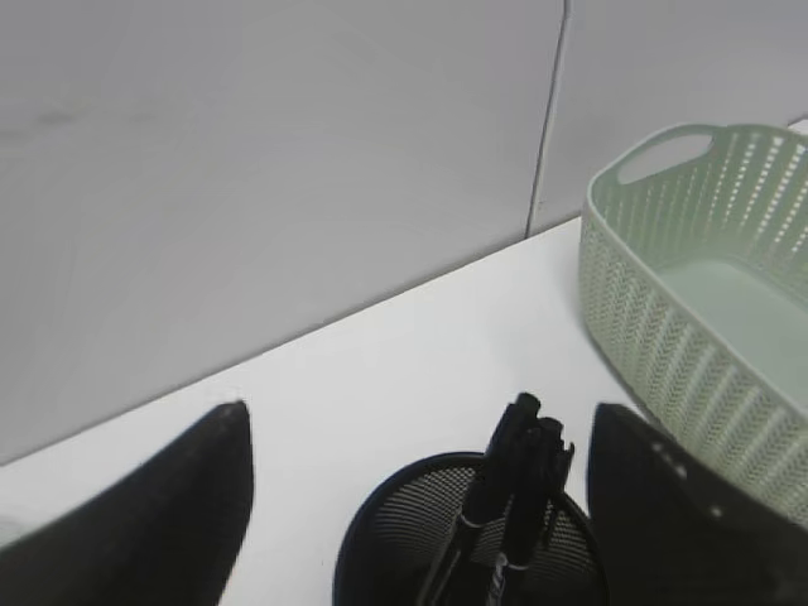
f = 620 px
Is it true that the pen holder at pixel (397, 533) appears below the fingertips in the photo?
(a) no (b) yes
(b) yes
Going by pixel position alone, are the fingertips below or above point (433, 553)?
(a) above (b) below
(a) above
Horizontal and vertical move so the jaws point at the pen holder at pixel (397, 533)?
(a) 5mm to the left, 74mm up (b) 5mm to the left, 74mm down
(b) 5mm to the left, 74mm down
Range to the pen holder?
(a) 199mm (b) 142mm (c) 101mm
(a) 199mm
